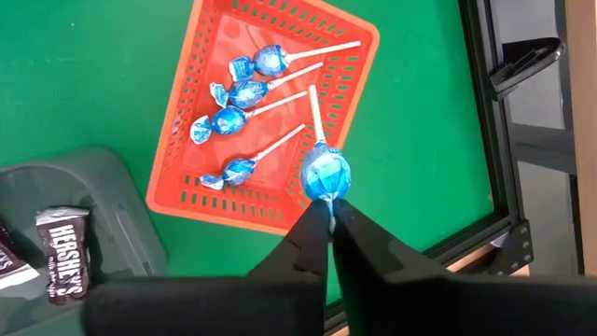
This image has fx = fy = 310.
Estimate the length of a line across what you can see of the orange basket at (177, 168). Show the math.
Real span ~ 11.4 cm
Edge pixels: (171, 89), (347, 133)
Apparent span = sqrt((347 - 171)**2 + (133 - 89)**2) = 181 px
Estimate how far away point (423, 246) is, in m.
0.332
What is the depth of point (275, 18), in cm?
21.0
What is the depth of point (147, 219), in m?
0.231
